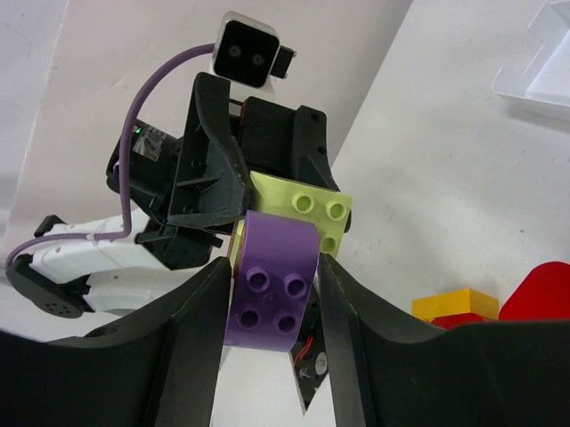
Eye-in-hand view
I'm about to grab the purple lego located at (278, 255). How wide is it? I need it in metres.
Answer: My estimate is 0.030 metres.
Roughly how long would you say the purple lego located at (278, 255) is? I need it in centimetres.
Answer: 5.5 centimetres or so.
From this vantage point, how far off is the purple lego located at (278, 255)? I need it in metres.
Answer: Depth: 0.141 metres.
